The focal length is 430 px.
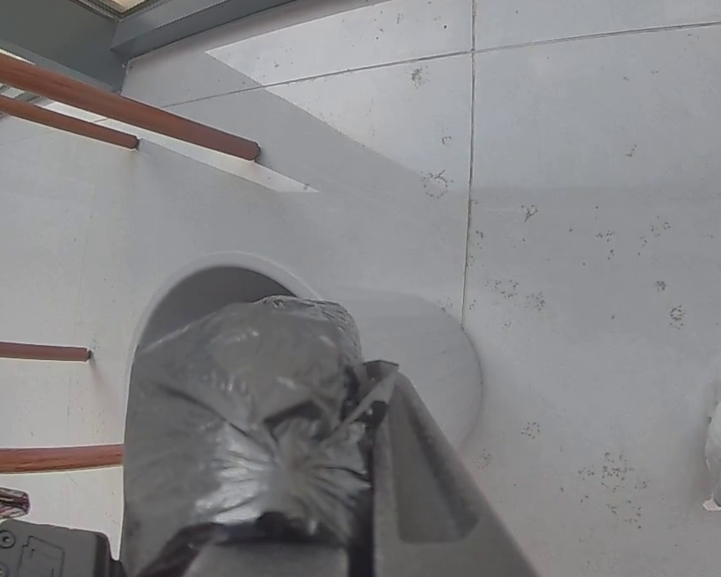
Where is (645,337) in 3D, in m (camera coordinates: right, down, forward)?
(0.247, 0.056, 0.352)

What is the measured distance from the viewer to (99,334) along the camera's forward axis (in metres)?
0.78

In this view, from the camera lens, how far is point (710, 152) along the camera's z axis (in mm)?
312

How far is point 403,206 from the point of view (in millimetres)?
470

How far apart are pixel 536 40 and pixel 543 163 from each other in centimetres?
13.8

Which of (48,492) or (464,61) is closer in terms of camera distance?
(464,61)

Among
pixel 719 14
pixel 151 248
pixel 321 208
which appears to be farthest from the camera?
pixel 151 248

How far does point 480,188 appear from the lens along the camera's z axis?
426mm

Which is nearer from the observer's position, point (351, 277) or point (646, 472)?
point (646, 472)

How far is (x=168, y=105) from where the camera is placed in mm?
714

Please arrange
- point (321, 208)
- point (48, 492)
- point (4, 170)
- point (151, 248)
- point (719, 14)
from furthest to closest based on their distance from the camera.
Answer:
point (4, 170) → point (48, 492) → point (151, 248) → point (321, 208) → point (719, 14)

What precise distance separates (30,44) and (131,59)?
0.742ft

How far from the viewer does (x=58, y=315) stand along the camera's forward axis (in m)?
0.89

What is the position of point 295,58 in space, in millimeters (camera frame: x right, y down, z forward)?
(-96, -322, 556)

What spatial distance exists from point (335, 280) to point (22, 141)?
1319 millimetres

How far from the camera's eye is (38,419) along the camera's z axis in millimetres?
921

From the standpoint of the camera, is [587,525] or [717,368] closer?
[717,368]

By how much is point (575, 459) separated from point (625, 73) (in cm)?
36.7

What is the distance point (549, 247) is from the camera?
393mm

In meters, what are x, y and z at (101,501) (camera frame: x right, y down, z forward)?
(-0.477, 0.431, 0.758)

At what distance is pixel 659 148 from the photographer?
0.34 metres

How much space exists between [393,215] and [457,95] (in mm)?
151

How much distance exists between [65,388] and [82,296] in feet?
0.68
